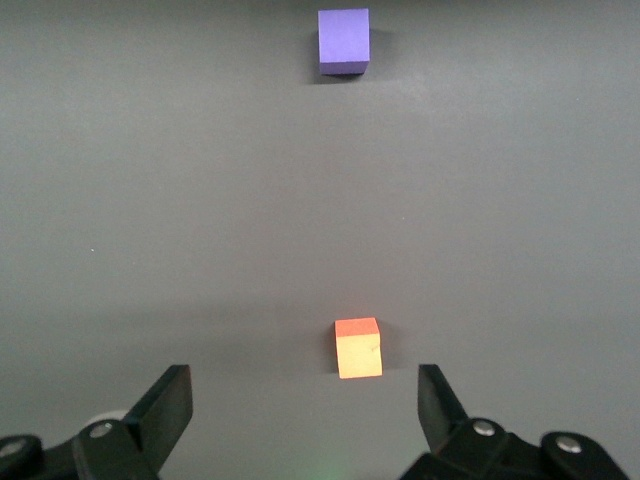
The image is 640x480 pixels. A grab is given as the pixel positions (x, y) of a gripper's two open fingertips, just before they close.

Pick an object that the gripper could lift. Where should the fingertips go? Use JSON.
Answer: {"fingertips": [[330, 347], [384, 344]]}

